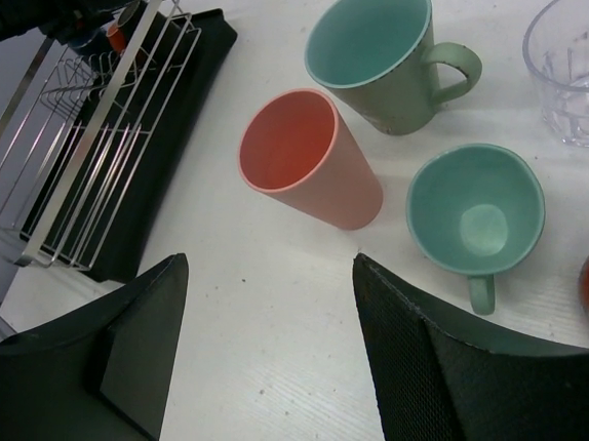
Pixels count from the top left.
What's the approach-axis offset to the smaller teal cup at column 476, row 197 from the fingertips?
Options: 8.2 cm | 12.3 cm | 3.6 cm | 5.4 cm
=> 12.3 cm
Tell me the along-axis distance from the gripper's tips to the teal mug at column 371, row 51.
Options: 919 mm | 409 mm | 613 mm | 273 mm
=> 273 mm
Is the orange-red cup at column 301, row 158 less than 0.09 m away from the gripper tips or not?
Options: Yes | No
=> No
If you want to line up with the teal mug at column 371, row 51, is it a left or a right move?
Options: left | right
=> right
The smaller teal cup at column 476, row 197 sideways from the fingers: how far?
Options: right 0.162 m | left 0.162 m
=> right 0.162 m
